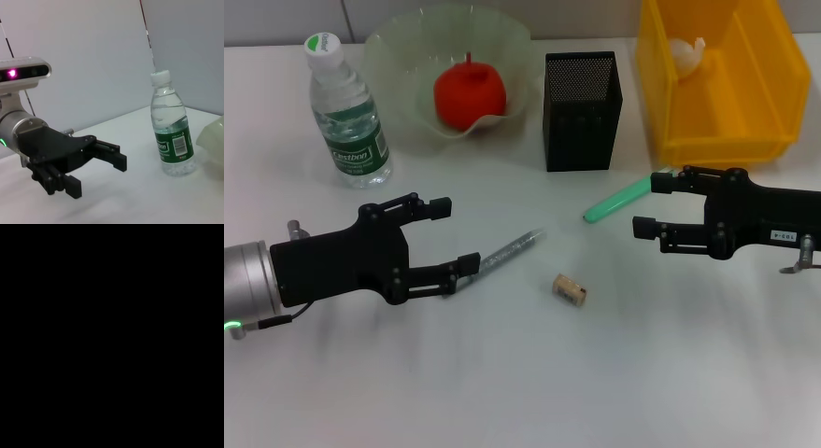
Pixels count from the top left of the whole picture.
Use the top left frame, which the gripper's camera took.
viewer distance to the bottle at (173, 135) (millimetres) = 454
the bottle at (173, 135) length (millimetres) = 177
the bottle at (173, 135) breadth (millimetres) = 58
